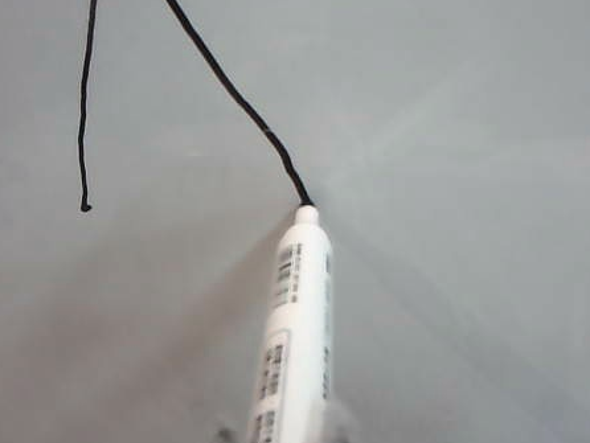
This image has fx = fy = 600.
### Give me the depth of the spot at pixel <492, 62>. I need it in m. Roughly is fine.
It's about 0.15 meters away.

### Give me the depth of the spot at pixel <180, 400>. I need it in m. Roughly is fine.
It's about 0.26 meters away.

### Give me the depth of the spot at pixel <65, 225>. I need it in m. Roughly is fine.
It's about 0.23 meters away.

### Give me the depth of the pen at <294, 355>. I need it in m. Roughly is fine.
It's about 0.12 meters away.

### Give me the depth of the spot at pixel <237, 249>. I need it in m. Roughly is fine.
It's about 0.21 meters away.

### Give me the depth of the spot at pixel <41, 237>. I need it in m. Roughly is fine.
It's about 0.24 meters away.

